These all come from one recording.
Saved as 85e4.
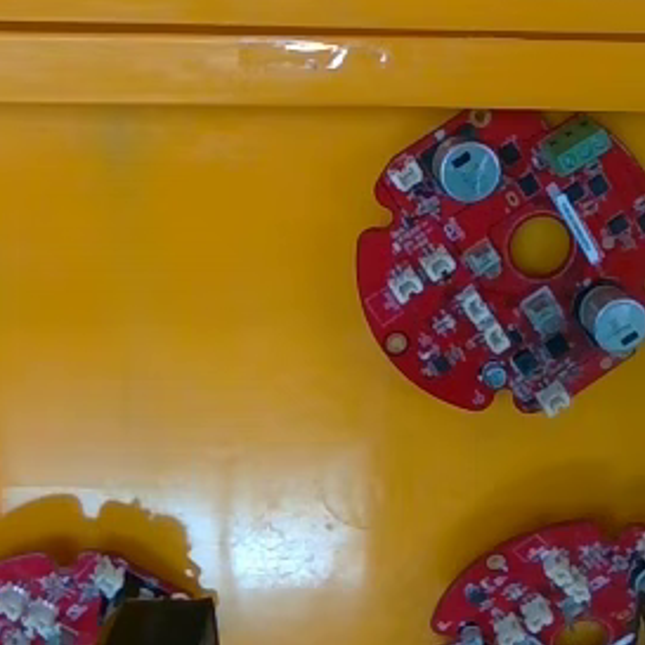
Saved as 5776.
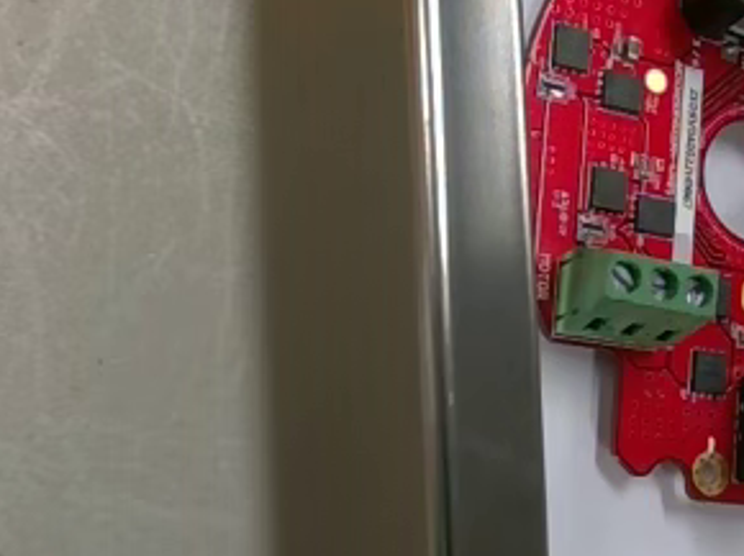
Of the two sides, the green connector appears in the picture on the right.
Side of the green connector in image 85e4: right.
